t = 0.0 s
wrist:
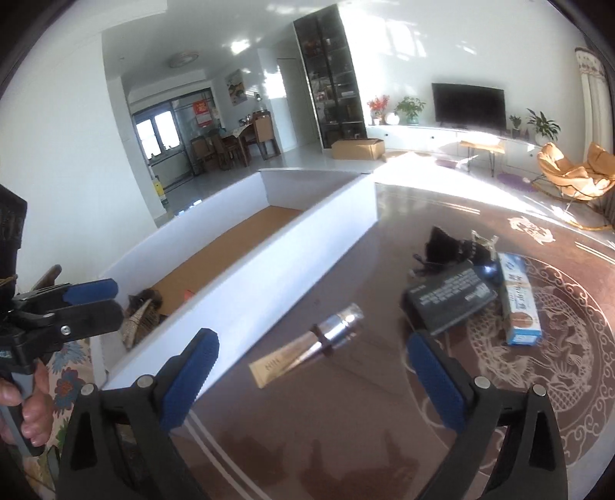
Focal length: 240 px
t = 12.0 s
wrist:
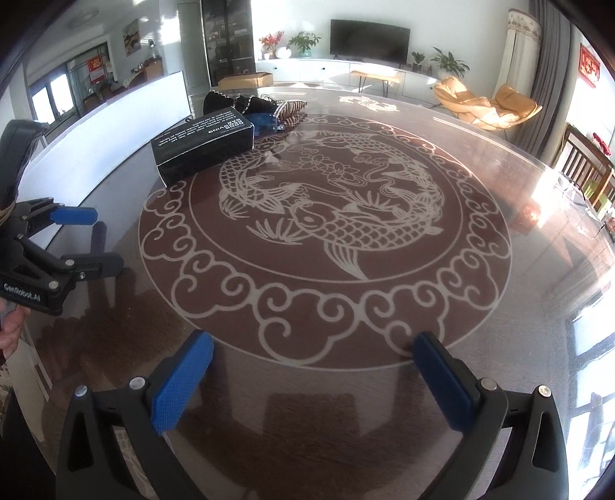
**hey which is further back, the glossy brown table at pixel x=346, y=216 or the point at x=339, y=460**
The glossy brown table at pixel x=346, y=216

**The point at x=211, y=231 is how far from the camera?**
15.8cm

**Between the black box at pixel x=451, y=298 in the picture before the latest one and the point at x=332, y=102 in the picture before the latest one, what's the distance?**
343.8cm

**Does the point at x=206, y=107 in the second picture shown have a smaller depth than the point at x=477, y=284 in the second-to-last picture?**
No

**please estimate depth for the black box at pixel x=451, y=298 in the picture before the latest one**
20.0cm

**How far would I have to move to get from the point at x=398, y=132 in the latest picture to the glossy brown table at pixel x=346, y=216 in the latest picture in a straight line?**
20.1cm

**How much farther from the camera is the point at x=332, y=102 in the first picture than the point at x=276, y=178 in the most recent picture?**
255.3cm

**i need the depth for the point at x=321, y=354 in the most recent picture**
11.0cm

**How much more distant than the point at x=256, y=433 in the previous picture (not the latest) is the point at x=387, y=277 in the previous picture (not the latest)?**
13.1cm

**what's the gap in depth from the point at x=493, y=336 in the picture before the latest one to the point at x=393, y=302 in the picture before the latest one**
7.5cm

